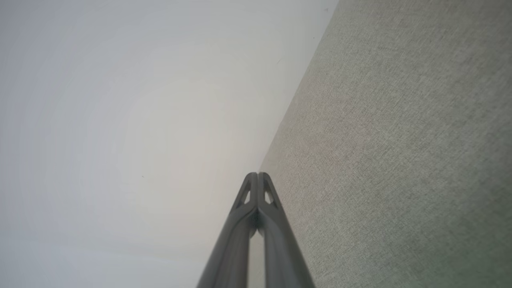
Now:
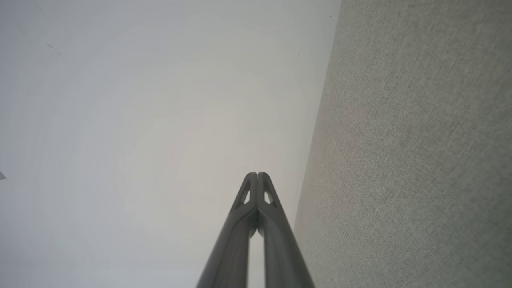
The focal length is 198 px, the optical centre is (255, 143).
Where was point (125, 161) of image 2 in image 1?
[66, 119]
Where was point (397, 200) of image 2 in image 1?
[332, 203]
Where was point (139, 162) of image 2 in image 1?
[83, 123]
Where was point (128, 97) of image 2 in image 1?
[89, 49]
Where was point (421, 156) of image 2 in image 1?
[358, 169]
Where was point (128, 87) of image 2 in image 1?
[93, 38]
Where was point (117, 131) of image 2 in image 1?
[65, 83]
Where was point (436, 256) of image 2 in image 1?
[353, 251]
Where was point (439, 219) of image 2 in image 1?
[361, 221]
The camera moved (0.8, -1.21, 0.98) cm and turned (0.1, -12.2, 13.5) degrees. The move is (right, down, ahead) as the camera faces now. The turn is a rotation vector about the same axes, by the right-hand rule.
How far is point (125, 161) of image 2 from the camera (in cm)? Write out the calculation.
Match in image 1: (66, 119)
Lens distortion: too large to triangulate
Depth ≈ 56.2 cm
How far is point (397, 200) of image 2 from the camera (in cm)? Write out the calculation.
Match in image 1: (332, 203)
Lens distortion: small
Without the rotation = (332, 203) rotated by (-0.1, 12.2, -13.5) degrees = (400, 183)
Parallax in y = 183 - 200 = -17 px
Pixels from centre = 183 - 143 = 40 px
Depth = (focal length * move down - pixels from centre * move ahead) / parallax = (198 * (-1.21) - 40 * 0.98) / (-17) = (-239.58 - 39.2) / (-17) = -278.78 / (-17) = 16.4 cm
